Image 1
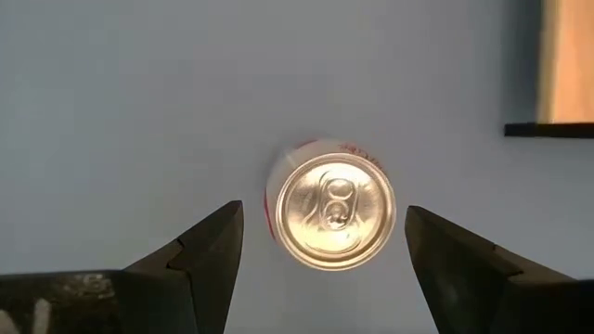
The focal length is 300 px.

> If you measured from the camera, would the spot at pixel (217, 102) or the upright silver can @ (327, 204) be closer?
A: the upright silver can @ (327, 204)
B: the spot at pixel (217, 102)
A
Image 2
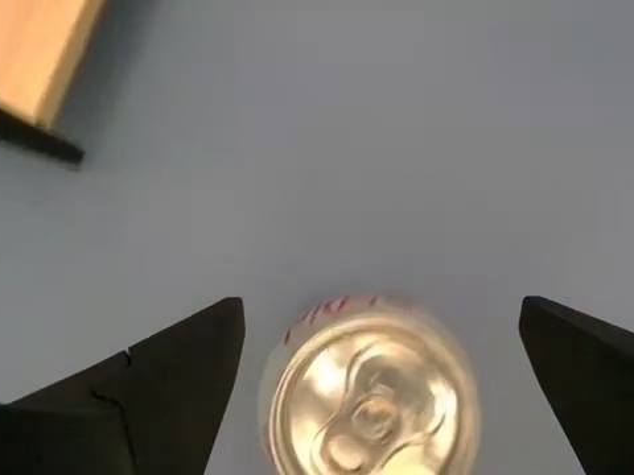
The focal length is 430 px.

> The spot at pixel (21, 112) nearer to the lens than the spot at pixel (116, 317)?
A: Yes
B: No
A
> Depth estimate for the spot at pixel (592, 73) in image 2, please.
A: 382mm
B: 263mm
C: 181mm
B
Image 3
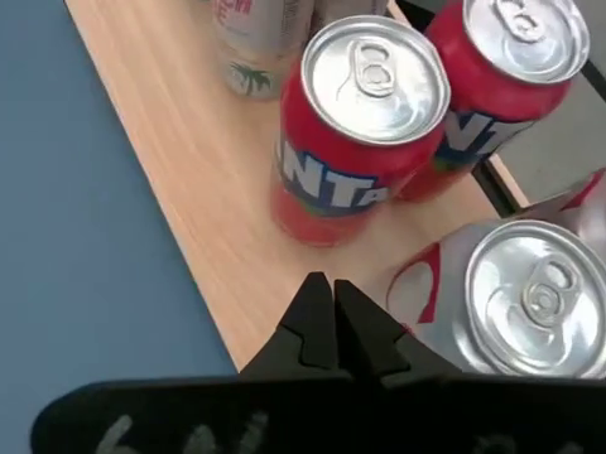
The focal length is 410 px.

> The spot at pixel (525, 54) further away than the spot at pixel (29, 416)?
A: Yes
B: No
B
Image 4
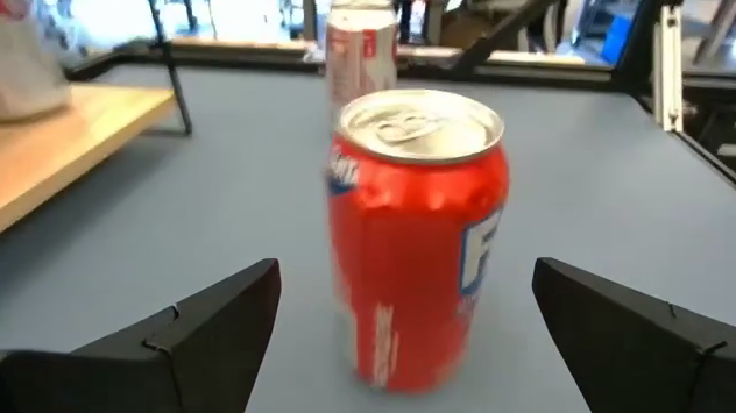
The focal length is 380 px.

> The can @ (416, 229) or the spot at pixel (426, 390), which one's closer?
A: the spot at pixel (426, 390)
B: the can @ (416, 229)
B
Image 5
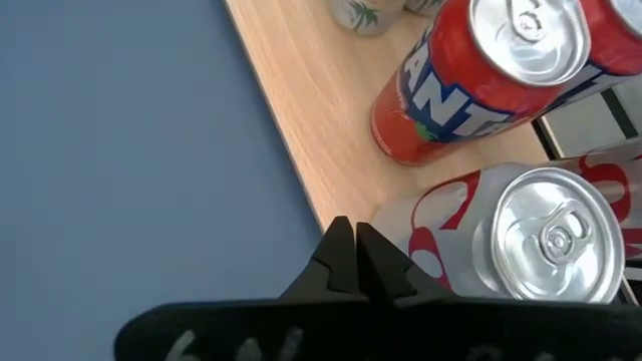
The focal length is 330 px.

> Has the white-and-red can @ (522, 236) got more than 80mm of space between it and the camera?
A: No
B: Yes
B
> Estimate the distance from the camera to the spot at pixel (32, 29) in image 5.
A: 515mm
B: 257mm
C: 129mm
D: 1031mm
B
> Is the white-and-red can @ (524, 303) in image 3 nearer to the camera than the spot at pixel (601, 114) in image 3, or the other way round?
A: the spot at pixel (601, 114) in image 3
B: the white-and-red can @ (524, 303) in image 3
B
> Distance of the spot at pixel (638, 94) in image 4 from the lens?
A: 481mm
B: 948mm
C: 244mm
A
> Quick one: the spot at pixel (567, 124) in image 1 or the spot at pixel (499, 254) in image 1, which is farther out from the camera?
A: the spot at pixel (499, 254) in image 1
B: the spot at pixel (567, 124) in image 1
B
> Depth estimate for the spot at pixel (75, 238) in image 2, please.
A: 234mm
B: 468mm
A
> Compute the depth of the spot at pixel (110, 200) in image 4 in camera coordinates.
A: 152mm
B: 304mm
B
